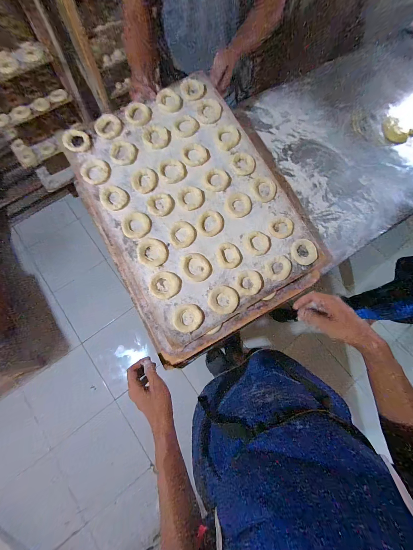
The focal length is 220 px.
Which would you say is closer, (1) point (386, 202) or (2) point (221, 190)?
(2) point (221, 190)

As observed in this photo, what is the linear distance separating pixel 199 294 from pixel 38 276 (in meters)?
1.436

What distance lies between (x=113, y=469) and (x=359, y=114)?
2.162 m

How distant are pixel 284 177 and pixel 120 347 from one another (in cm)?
135.4

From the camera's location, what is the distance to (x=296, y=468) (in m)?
0.415

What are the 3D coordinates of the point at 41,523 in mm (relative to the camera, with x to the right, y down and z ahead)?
(-914, 1379, 1232)

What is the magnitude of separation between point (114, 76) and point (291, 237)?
1.414 meters

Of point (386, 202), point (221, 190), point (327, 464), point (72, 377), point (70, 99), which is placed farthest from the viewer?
point (72, 377)

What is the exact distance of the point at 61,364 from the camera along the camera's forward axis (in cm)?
140.2

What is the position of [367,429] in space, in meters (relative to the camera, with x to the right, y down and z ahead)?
(0.286, 0.274, 0.394)

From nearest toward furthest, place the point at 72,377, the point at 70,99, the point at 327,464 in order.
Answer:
the point at 327,464 < the point at 70,99 < the point at 72,377

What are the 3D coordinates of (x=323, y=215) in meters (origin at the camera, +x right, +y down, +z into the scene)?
(0.344, -0.176, 0.652)

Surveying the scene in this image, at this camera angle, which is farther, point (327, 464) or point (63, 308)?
point (63, 308)

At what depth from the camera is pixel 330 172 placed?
0.702m

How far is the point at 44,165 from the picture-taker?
1390 mm

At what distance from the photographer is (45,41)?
3.378 ft

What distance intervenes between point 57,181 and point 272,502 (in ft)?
6.099

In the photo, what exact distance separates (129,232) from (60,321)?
3.971ft

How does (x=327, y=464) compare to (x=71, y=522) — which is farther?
(x=71, y=522)

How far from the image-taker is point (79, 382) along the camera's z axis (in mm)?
1401

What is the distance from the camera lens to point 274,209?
0.546 metres

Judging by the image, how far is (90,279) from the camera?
157.9 centimetres

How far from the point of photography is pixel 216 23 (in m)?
0.723
